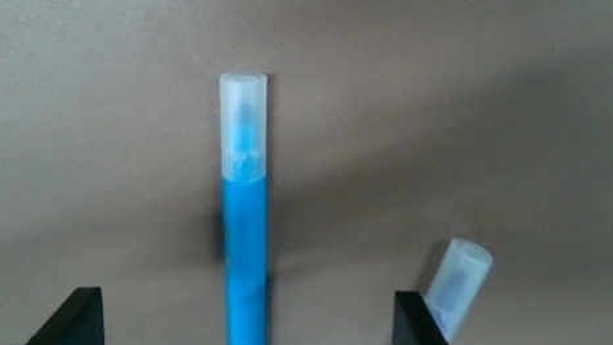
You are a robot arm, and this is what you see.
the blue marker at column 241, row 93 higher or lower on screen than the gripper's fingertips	higher
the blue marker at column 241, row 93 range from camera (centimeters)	17
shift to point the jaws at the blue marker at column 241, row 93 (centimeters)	0 to the left, then 7 up
